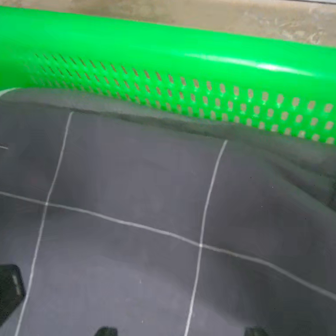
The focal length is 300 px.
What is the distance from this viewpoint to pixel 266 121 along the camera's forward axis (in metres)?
0.162

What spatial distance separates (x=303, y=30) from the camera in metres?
0.248

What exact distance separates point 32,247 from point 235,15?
0.798ft

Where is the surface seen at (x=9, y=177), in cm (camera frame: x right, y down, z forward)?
(-10.2, 0.6, 19.7)

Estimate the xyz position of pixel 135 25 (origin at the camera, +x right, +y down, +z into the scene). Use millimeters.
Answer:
(-17, -70, 161)

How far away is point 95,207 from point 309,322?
0.125 metres

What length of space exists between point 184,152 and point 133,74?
5.3cm

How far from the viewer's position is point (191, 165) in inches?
6.17

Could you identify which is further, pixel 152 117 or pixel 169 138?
pixel 152 117

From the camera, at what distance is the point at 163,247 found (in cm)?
15.8

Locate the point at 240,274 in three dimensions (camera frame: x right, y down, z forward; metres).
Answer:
(0.036, 0.048, 0.141)

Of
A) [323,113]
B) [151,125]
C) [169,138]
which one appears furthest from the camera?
[151,125]

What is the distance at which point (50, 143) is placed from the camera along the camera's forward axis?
0.190 meters

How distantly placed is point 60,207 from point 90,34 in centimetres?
9.5

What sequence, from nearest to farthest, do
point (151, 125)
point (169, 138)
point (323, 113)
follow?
point (323, 113)
point (169, 138)
point (151, 125)

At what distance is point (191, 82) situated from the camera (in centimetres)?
16.0

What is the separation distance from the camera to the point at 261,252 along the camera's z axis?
140 mm

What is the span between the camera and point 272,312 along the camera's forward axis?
0.439ft

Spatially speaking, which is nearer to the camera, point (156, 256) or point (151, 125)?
point (156, 256)

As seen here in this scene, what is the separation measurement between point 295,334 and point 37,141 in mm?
177

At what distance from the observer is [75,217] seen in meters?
0.179

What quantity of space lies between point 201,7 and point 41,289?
258mm

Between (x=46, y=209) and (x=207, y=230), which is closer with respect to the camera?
(x=207, y=230)
